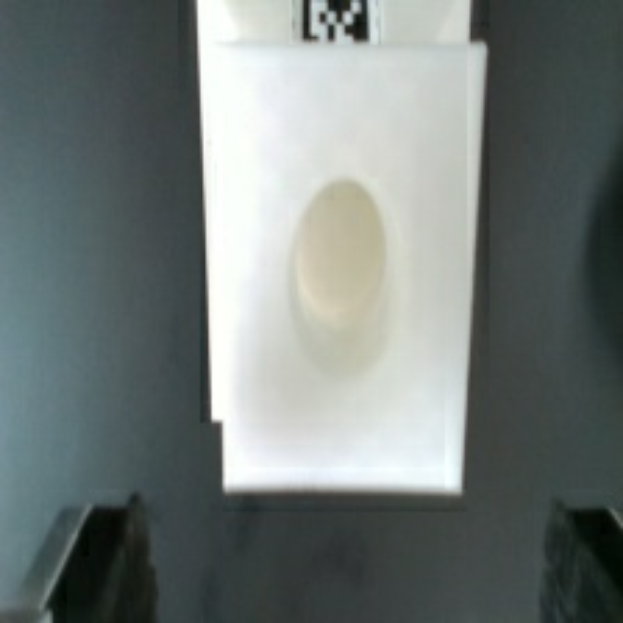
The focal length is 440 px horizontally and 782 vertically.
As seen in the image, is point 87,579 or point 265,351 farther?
point 265,351

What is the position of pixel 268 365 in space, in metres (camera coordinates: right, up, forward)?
(-0.011, -0.007, 0.098)

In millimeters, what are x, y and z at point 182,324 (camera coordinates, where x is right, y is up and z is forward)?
(-49, -4, 162)

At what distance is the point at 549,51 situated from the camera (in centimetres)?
15.2

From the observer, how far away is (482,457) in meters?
0.17

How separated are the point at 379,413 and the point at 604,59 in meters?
0.12

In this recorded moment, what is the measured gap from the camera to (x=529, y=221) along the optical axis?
0.16 metres

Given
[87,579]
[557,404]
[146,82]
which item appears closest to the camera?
[87,579]

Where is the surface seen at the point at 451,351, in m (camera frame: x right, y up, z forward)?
(0.031, -0.006, 0.099)

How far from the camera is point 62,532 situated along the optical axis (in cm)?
7.2

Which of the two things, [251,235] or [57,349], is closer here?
[251,235]

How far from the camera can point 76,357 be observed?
163 millimetres

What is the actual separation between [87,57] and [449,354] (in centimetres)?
12.9

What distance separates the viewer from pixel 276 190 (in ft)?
0.31

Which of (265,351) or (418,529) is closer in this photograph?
(265,351)

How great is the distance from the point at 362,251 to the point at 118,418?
10.5cm

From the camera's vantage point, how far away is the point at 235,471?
0.10 meters

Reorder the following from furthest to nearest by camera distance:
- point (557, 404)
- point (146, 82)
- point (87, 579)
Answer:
point (557, 404) > point (146, 82) > point (87, 579)

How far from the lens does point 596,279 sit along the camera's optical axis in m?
0.16

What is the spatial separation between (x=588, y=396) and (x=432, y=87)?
0.401 feet

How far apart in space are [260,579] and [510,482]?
0.10 meters

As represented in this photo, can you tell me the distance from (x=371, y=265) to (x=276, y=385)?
3.6 cm

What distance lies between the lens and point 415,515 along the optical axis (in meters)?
0.18
